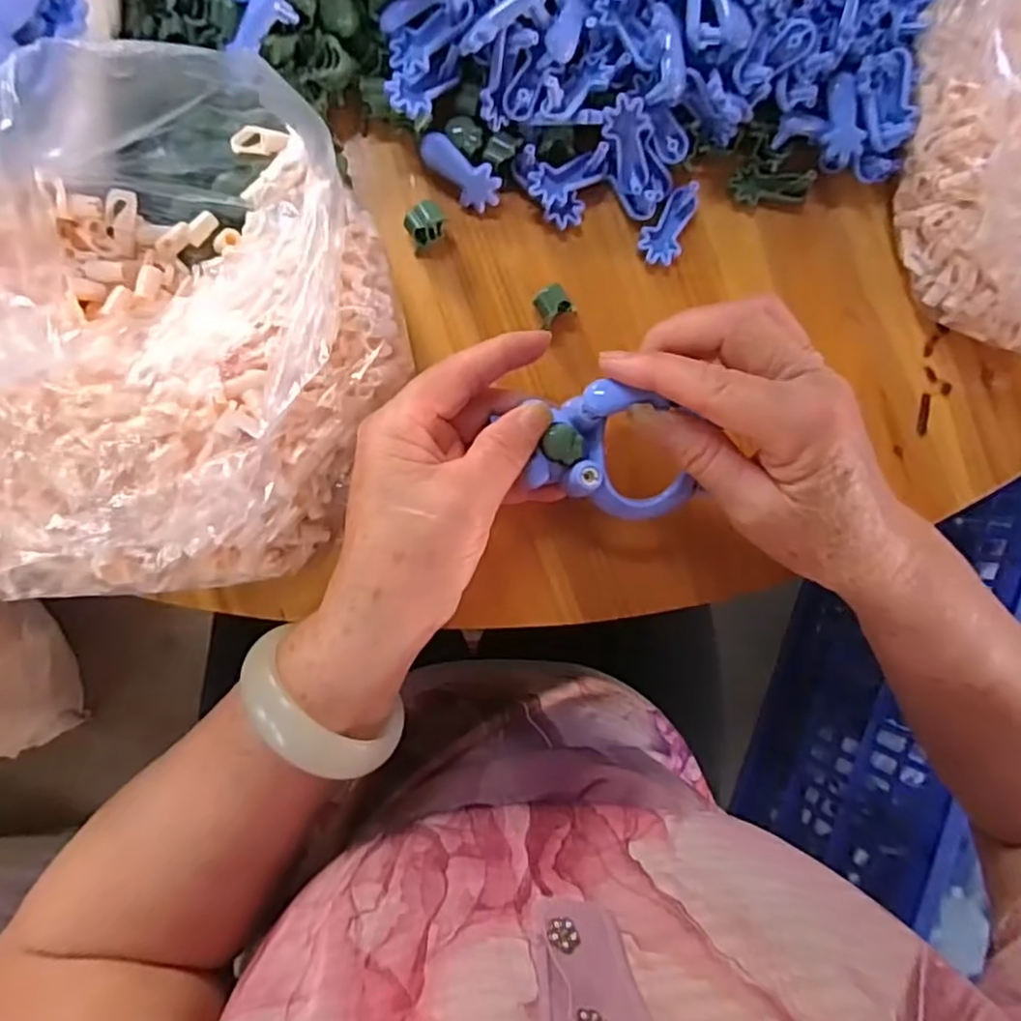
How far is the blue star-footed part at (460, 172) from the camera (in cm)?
30.3
